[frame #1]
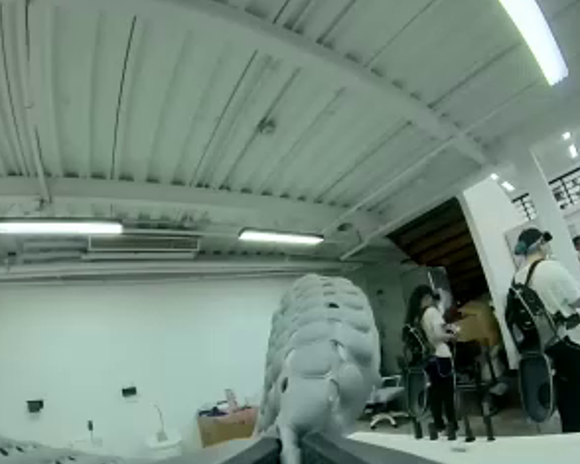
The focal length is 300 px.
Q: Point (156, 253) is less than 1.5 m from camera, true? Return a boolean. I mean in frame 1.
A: false
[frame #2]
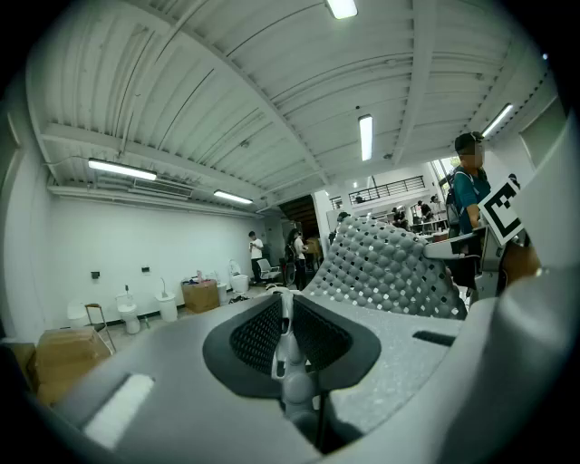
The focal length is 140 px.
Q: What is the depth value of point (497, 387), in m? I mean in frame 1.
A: 2.63 m
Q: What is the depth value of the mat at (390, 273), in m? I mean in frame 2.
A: 0.25 m
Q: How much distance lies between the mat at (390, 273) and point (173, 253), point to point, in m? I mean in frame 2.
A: 4.07 m
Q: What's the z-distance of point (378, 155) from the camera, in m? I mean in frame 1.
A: 3.09 m
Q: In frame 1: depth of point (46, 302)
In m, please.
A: 3.03 m
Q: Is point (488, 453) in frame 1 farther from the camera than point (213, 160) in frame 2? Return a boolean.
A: false
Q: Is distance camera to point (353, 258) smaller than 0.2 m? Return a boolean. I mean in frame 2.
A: false
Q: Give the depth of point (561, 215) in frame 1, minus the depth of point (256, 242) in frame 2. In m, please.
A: -1.93 m
